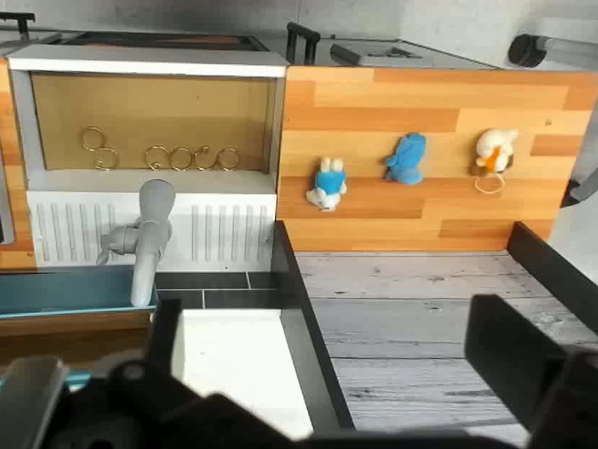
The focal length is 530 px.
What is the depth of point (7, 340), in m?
0.67
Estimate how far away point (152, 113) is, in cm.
71.9
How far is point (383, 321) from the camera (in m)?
0.64
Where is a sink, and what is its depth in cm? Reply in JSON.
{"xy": [156, 104], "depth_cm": 71.3}
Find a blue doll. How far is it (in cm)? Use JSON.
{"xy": [405, 159], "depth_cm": 67.4}
